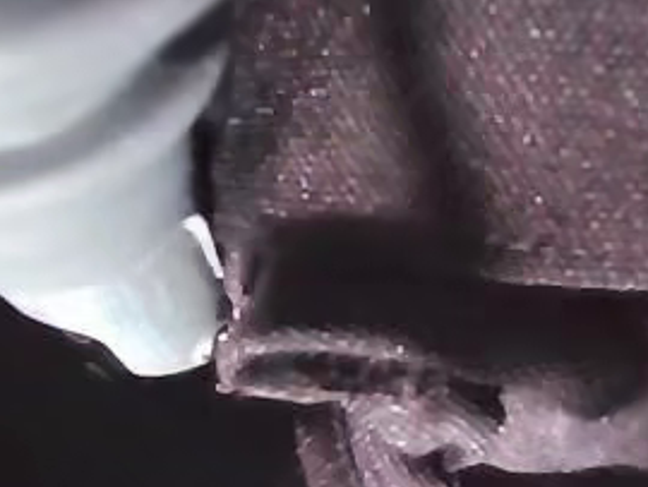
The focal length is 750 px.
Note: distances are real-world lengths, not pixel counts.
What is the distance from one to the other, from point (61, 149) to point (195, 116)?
1.1 cm

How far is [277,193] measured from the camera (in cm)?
6.7

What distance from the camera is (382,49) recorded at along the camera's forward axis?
61 mm

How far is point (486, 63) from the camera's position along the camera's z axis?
6.0 cm

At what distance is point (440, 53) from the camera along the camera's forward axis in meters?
0.061

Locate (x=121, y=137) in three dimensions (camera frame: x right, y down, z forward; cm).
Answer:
(-1.3, -0.7, 5.0)

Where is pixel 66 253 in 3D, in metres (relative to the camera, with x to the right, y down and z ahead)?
(-0.019, 0.001, 0.056)

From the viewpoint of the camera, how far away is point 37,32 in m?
0.042

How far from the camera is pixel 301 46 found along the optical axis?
62mm

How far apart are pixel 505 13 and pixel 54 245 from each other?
0.038 m

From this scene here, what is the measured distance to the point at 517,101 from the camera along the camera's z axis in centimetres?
6.1

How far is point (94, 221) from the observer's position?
54 millimetres

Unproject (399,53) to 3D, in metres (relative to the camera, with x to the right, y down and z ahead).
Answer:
(0.006, -0.015, 0.061)

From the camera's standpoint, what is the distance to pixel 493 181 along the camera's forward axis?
0.207 feet
